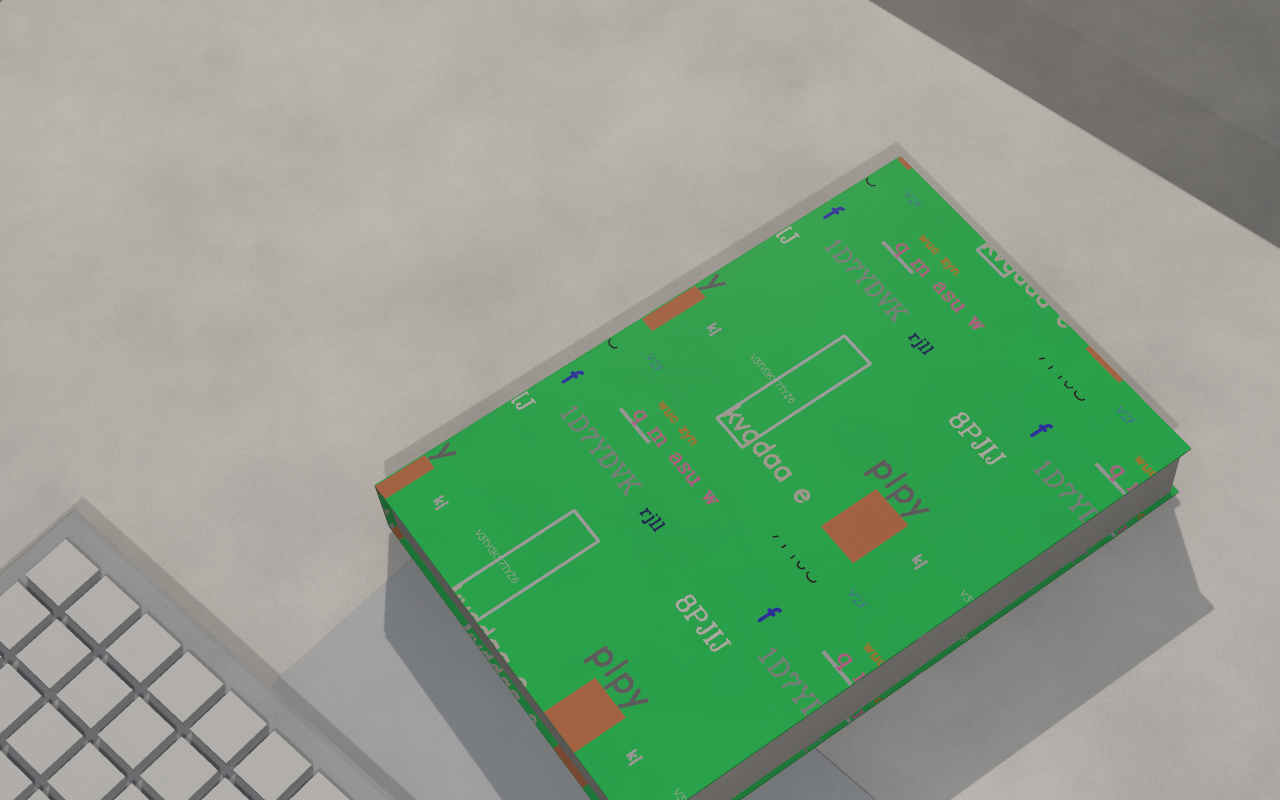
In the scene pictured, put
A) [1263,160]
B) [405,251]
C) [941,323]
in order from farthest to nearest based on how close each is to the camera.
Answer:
[1263,160] > [405,251] > [941,323]

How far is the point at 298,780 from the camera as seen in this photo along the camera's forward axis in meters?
0.639

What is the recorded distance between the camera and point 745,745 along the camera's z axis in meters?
0.623

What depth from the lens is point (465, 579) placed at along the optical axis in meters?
0.655

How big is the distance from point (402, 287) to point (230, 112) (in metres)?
0.101

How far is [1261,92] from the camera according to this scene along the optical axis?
1.718 meters

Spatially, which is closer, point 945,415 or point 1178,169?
point 945,415

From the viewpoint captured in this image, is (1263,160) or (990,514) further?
(1263,160)

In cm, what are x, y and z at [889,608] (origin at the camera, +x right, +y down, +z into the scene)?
(7.1, 6.0, 64.1)

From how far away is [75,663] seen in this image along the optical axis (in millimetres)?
661

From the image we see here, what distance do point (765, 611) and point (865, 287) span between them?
0.116 m

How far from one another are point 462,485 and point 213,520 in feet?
0.289

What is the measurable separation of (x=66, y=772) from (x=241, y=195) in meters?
0.219

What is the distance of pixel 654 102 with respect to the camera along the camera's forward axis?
2.555 feet

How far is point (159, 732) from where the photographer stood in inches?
25.52

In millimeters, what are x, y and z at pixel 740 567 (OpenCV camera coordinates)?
(29, 49, 651)

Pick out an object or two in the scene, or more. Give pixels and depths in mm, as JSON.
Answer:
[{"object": "book", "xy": [779, 496], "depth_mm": 663}]

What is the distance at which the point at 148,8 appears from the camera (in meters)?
0.817
